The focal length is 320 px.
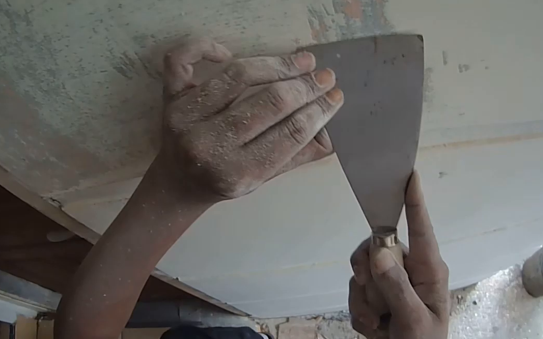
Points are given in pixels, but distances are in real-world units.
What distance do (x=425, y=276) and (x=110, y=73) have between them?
0.24m

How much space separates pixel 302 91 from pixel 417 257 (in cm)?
13.0

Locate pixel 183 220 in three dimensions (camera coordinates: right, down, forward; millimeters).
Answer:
(-62, 36, 219)

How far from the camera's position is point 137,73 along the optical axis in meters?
0.17

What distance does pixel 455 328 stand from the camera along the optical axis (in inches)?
46.51

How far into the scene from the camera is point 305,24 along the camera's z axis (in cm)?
15.6

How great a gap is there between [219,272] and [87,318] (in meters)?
0.37

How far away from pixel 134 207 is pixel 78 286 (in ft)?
0.34

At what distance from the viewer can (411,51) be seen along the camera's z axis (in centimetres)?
16.1

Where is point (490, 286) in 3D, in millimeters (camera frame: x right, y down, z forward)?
(1109, 562, 1249)

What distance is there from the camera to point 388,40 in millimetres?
161

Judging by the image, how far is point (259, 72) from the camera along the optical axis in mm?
151

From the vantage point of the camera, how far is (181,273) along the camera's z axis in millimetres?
567

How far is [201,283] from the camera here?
625mm

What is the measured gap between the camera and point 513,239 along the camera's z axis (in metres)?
1.15

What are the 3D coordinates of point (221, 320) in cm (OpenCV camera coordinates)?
(-20.7, 62.6, 120.9)
